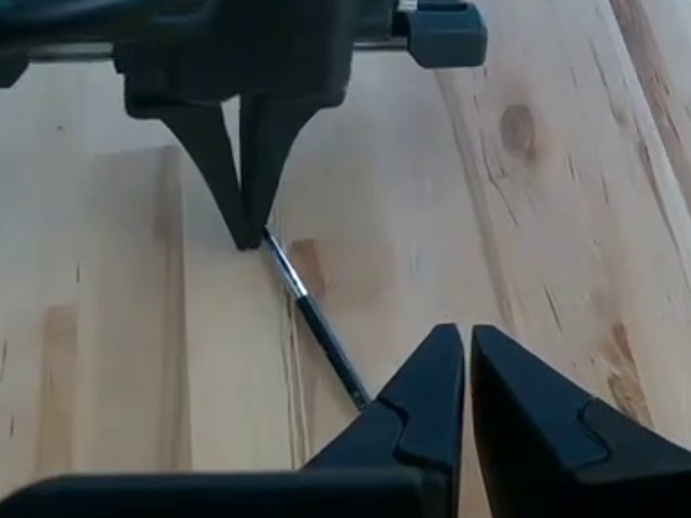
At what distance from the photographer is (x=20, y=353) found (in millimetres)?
250

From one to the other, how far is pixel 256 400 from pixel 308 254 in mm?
63

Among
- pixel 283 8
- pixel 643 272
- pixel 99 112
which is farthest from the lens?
pixel 99 112

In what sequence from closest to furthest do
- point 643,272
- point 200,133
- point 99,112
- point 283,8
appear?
point 283,8
point 200,133
point 643,272
point 99,112

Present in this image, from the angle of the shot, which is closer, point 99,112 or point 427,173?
point 427,173

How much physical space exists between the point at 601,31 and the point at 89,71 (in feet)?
0.832

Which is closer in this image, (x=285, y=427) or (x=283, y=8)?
(x=283, y=8)

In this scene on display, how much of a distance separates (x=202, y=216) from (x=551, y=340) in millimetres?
158

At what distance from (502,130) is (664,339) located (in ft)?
0.380

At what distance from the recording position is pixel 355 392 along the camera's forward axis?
23.0 cm

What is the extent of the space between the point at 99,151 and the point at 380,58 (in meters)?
0.138

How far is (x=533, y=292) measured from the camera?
0.237 metres

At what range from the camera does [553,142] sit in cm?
26.0

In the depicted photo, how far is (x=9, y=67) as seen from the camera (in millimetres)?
178

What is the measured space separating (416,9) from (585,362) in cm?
15.0

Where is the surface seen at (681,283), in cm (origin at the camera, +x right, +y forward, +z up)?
(14.2, 23.1, -1.0)

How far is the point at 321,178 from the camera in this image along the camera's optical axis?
10.42 inches

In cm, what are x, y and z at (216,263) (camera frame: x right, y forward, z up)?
(-5.3, 25.6, -0.2)

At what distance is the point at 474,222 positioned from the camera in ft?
0.821

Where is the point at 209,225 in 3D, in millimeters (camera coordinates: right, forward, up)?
(-58, 262, 15)

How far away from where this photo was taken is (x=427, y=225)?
25.2cm

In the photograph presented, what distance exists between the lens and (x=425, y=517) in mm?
35

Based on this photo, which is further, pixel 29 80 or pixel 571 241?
pixel 29 80
